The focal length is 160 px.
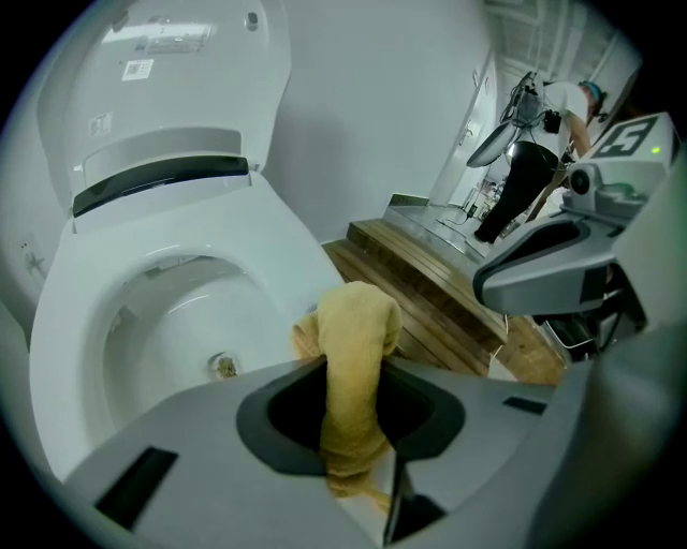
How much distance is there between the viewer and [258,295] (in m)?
0.297

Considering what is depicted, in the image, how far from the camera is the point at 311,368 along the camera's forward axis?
0.077 m

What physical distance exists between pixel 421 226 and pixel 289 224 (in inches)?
38.59

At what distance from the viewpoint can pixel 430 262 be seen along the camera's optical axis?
0.816 metres

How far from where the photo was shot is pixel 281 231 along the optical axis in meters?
0.197

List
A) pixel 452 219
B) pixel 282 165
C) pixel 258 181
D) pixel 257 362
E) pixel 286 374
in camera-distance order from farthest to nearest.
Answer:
pixel 452 219 > pixel 282 165 > pixel 257 362 > pixel 258 181 > pixel 286 374

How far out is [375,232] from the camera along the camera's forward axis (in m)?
0.910

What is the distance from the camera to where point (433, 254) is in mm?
888

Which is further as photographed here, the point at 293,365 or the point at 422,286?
the point at 422,286

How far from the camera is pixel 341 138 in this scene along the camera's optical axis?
21.01 inches

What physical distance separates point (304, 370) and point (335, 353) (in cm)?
1.9

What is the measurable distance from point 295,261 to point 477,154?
1.266 meters

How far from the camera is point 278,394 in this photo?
5.3cm

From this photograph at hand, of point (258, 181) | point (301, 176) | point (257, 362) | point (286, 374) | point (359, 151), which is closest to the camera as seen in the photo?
point (286, 374)

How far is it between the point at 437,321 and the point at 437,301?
0.316ft

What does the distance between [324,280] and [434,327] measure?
2.128ft

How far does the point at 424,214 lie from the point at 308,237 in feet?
4.397

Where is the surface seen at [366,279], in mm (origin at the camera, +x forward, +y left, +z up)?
(745, -104, -17)

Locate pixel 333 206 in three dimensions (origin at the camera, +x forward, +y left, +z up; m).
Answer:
(0.752, 0.053, 0.338)

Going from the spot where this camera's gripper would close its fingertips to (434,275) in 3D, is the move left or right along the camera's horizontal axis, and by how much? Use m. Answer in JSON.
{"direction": "right", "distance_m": 0.432}

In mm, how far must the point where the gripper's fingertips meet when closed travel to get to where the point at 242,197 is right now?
259

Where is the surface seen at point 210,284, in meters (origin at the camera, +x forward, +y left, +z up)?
(0.271, 0.266, -0.018)

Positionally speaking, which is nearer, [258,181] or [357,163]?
[258,181]

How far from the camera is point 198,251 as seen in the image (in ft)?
0.537

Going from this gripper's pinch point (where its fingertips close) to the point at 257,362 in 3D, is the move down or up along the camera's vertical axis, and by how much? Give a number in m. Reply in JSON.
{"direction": "down", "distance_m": 0.133}

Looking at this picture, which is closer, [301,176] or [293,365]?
[293,365]

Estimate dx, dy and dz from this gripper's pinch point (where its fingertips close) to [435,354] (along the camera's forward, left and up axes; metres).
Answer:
(0.416, -0.334, -0.243)
